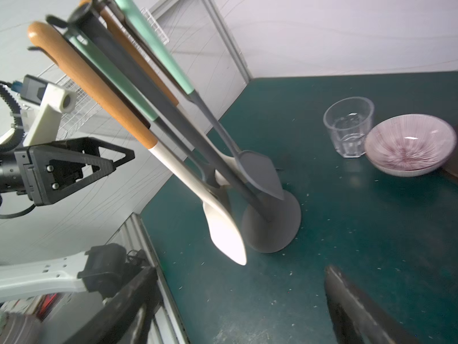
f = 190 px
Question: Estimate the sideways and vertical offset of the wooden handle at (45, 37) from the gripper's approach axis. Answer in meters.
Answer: left: 0.149 meters; up: 0.105 meters

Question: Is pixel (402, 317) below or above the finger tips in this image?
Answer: below

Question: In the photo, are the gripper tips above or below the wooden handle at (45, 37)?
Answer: below

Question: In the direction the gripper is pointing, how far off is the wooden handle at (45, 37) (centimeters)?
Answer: approximately 10.9 centimeters

